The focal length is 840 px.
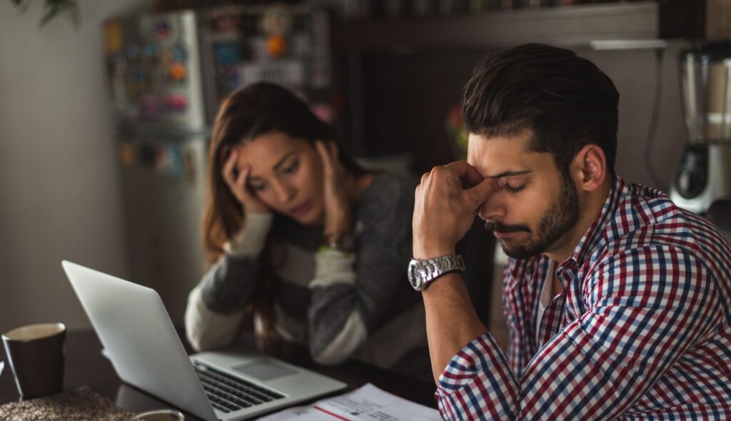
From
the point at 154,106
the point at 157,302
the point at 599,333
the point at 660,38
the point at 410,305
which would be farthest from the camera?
the point at 154,106

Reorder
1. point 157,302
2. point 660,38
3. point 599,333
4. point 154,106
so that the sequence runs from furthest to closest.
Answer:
point 154,106 > point 660,38 > point 157,302 > point 599,333

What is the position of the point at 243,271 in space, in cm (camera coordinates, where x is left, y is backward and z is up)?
(27, -184, -13)

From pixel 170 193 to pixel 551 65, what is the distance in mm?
2327

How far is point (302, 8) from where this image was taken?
320 centimetres

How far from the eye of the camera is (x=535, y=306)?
141 centimetres

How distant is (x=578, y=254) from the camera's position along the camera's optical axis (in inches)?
46.6

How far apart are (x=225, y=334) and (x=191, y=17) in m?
1.54

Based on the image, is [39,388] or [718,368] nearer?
[718,368]

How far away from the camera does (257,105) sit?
1.82 m

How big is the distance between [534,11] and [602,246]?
1.55 meters

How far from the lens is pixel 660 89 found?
8.67 feet

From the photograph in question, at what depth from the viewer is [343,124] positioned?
352cm

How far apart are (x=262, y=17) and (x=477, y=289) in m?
1.76

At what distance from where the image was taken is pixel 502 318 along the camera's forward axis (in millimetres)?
2396

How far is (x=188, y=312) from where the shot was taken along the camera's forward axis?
72.1 inches

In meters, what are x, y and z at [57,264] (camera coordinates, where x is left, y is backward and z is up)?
(1.23, -3.36, -0.22)

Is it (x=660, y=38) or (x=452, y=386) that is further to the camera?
(x=660, y=38)

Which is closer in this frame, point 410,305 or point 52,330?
point 52,330

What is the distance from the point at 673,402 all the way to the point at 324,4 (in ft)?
9.13

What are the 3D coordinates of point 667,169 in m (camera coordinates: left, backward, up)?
(-0.95, -2.65, 0.13)

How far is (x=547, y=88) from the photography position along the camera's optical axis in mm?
1133

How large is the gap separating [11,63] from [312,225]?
1835 millimetres
